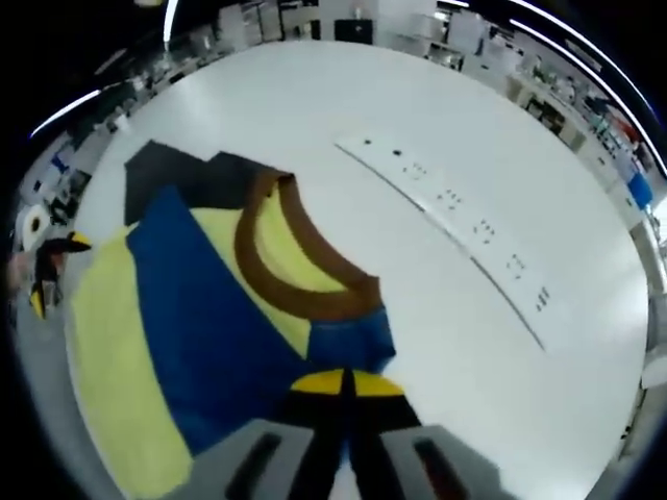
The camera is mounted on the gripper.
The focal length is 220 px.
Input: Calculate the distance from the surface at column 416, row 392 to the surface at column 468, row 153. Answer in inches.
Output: 10.4
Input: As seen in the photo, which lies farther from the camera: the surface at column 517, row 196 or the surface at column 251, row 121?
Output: surface at column 251, row 121
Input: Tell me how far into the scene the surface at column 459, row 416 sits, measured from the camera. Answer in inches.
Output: 4.4
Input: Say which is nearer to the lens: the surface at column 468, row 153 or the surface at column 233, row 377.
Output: surface at column 233, row 377
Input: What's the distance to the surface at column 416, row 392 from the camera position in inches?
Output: 4.8
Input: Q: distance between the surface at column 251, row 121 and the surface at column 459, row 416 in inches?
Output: 16.1
